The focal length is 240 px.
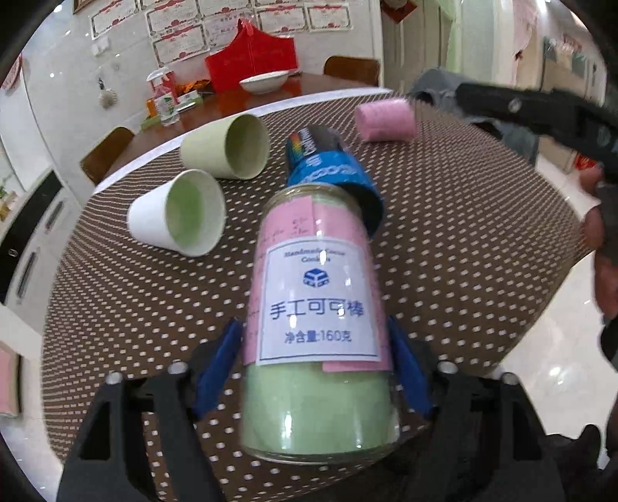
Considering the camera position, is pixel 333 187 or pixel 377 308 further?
pixel 333 187

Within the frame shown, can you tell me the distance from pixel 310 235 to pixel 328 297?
0.103ft

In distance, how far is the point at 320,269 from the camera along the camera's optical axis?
9.3cm

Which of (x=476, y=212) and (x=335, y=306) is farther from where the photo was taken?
(x=476, y=212)

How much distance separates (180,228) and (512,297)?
0.29 meters

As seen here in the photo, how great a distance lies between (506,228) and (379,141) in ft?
0.66

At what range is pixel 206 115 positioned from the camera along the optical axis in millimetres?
547

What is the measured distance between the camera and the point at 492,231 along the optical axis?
180mm

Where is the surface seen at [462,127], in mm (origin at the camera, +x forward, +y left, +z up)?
(340, -295, 254)

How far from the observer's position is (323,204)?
0.12 meters

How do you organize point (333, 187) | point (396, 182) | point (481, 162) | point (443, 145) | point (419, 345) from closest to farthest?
point (419, 345)
point (333, 187)
point (396, 182)
point (481, 162)
point (443, 145)

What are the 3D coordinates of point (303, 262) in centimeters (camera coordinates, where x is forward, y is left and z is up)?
(9.6, 0.3, -0.2)

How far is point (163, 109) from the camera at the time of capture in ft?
1.83

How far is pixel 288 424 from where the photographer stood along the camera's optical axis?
0.06 m

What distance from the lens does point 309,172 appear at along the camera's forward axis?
0.15 meters

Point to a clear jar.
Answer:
(317,317)

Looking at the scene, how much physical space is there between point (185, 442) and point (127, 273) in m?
0.23

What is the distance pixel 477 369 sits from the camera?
0.371 feet
